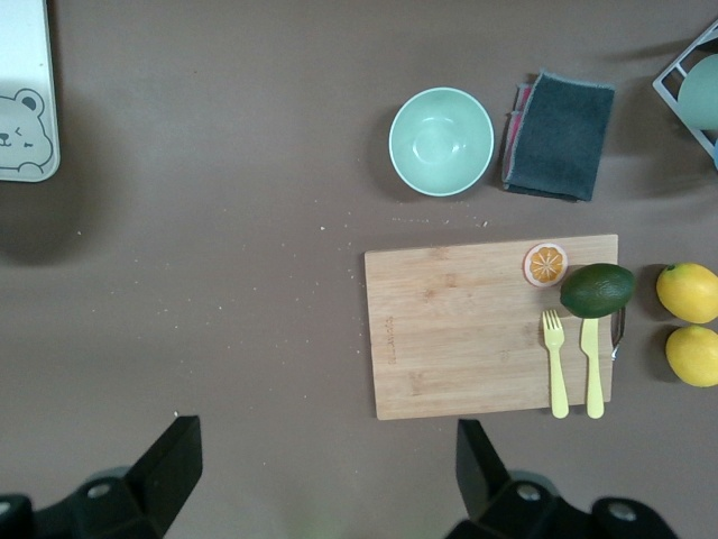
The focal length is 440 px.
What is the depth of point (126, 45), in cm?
52.1
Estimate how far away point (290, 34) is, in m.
0.52
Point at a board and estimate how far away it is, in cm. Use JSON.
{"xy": [471, 326], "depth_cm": 57.7}
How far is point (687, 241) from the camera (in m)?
0.57
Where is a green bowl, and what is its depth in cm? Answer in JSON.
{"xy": [441, 142], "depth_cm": 53.4}
